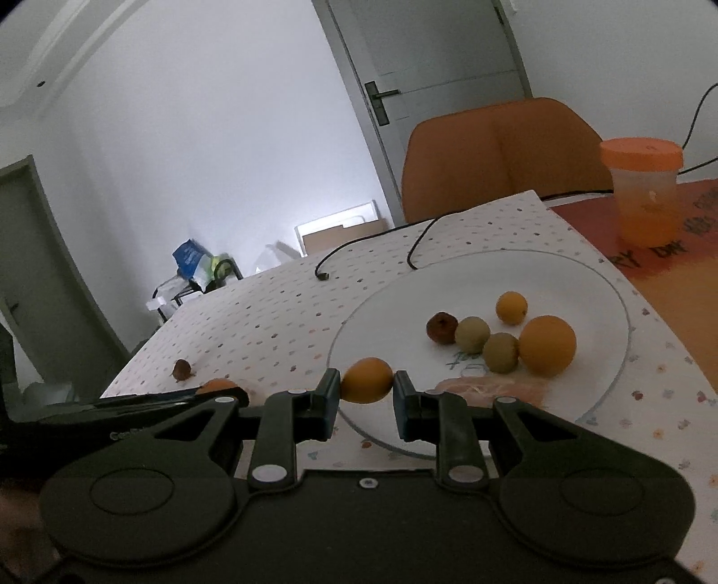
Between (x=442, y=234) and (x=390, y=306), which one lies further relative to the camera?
(x=442, y=234)

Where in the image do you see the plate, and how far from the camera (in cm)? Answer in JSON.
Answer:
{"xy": [583, 287], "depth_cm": 20.7}

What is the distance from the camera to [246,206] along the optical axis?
1748 millimetres

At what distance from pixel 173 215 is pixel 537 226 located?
207.7 centimetres

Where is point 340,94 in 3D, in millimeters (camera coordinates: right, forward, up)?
(-139, 1409, 986)

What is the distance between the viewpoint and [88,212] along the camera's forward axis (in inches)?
72.28

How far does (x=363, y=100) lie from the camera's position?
1.392 metres

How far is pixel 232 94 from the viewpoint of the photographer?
56.59 inches

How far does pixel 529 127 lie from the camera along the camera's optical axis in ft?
1.917

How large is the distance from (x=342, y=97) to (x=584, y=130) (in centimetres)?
123.4

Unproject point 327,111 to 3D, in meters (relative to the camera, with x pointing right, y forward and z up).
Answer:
(-0.202, 1.458, 0.915)

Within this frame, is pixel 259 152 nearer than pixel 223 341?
No

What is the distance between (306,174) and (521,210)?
4.630 ft

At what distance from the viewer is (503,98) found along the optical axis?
4.290 feet

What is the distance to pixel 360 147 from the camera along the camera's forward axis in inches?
60.54

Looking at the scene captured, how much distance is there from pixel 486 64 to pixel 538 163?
1.058m

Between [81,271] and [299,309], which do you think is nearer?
[299,309]

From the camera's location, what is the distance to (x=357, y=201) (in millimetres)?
1674
